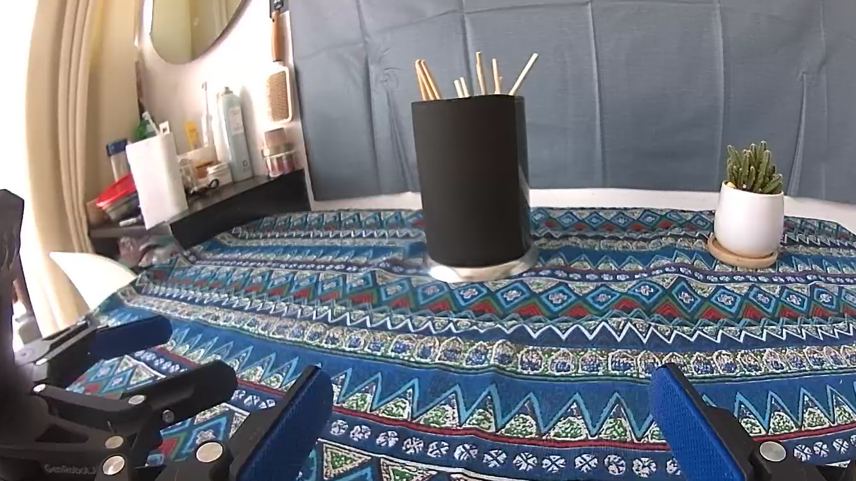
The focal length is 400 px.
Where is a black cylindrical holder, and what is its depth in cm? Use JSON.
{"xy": [471, 142], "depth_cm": 32.2}
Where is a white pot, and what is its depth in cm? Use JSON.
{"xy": [749, 220], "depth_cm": 32.4}
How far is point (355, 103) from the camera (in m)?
0.682
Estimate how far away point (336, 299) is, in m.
0.338
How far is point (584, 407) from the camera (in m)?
0.199
